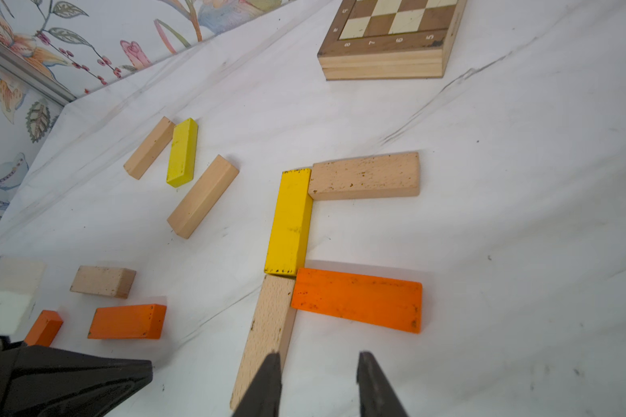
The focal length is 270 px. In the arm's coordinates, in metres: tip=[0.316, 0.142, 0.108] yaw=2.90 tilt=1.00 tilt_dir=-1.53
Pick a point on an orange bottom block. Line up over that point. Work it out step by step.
Orange bottom block: pixel (48, 323)
Spot straight below the gripper: (376, 369)
Gap right in the image ≈ -0.368 m
Gap up in the image ≈ 0.039 m
Image right, in the arm's axes = (cos(yaw), sin(yaw)) = (cos(2.90), sin(2.90)) = (-0.971, 0.239)
Image up, in the arm's axes = (-sin(yaw), cos(yaw)) = (-0.239, -0.971)
Move = gap right × image right + gap up × image up = -0.368 × (-0.971, 0.239) + 0.039 × (-0.239, -0.971) = (0.348, -0.126) m
Goal = tip + move = (0.316, 0.142) + (0.348, -0.126) = (0.664, 0.016) m
Length of the move = √(0.348² + (-0.126)²) = 0.370 m
Lined up before moving (within 0.02 m)? 0.370 ≥ 0.02, so no
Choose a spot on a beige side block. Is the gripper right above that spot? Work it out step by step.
Beige side block: pixel (102, 281)
Spot straight below the gripper: (376, 369)
Gap right in the image ≈ -0.292 m
Gap up in the image ≈ 0.076 m
Image right, in the arm's axes = (cos(yaw), sin(yaw)) = (cos(2.90), sin(2.90)) = (-0.971, 0.239)
Image up, in the arm's axes = (-sin(yaw), cos(yaw)) = (-0.239, -0.971)
Move = gap right × image right + gap up × image up = -0.292 × (-0.971, 0.239) + 0.076 × (-0.239, -0.971) = (0.265, -0.144) m
Goal = tip + move = (0.316, 0.142) + (0.265, -0.144) = (0.581, -0.002) m
Length of the move = √(0.265² + (-0.144)²) = 0.302 m
Lined up (within 0.02 m)? 0.302 ≥ 0.02, so no
